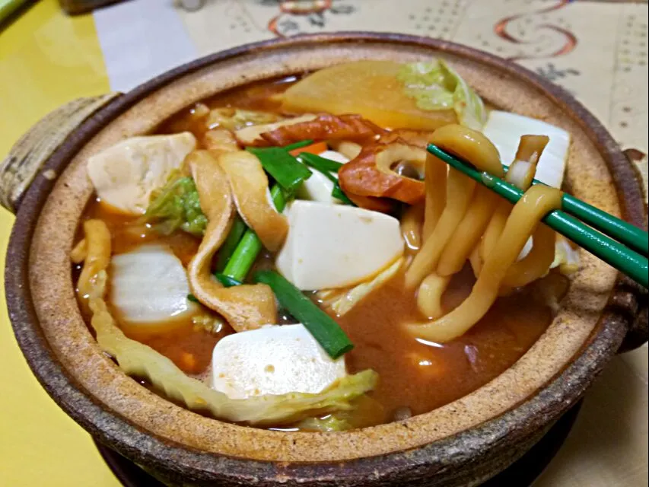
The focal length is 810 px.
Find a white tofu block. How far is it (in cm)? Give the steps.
Position in the image: (272, 362)
Edges: (211, 364), (344, 362)
Apparent size = sqrt((344 - 211)**2 + (364 - 362)**2) = 133 px
Real size ~ 4.3 cm
Depth = focal length * real size / apparent size = 810 * 4.3 / 133 = 26.2 cm
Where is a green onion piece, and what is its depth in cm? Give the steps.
Position in the image: (307, 313)
Edges: (259, 271), (347, 351)
Apparent size = sqrt((347 - 259)**2 + (351 - 271)**2) = 119 px
Real size ~ 4.1 cm
Depth = focal length * real size / apparent size = 810 * 4.1 / 119 = 27.9 cm
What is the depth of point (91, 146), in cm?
33.5
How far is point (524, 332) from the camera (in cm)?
27.6
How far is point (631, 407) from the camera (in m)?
0.325
